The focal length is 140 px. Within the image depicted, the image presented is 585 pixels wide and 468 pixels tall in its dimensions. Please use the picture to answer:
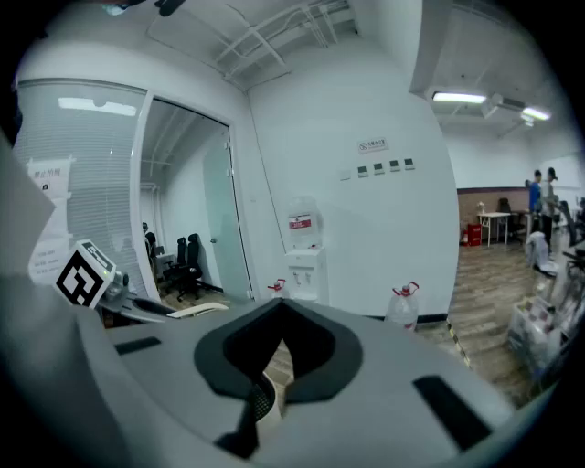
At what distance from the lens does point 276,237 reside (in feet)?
4.652

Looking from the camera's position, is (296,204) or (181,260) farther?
(181,260)

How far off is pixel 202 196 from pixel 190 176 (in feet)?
1.977

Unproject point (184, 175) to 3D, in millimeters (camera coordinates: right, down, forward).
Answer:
(-2098, -1147, 2252)

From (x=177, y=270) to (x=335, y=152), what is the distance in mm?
2999

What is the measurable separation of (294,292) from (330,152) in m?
1.245

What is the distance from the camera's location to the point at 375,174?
0.924 metres

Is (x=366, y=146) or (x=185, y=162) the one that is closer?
(x=366, y=146)

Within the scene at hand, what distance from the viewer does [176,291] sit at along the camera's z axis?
7.254 feet

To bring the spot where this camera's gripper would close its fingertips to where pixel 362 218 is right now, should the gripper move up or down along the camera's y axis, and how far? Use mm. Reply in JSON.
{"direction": "up", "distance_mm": 168}

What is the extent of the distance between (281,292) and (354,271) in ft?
2.251

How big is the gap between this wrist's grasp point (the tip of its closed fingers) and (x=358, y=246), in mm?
1127

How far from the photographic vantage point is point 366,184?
97.1cm

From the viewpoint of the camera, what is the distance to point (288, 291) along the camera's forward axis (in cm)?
127.8

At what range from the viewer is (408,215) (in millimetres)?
850

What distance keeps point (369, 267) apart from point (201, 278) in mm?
2919

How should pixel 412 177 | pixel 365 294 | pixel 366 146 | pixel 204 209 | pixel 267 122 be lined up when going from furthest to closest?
pixel 204 209
pixel 267 122
pixel 365 294
pixel 366 146
pixel 412 177

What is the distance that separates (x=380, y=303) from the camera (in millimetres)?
1024

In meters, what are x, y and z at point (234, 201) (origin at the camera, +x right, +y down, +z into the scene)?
(-0.534, -0.309, 1.273)

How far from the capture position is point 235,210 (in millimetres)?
1289

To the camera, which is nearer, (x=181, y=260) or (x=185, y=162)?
(x=185, y=162)

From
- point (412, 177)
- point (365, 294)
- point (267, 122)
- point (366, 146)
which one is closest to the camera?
point (412, 177)

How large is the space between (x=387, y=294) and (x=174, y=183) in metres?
4.221

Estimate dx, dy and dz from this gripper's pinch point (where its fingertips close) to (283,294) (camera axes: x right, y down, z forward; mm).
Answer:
(-46, 525, 1127)

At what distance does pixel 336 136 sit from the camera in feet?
3.285

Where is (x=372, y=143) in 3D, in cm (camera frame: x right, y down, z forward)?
(65.7, -70.8, 88.5)

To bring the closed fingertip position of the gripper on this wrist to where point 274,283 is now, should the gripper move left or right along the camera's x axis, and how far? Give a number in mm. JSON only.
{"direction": "left", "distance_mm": 147}
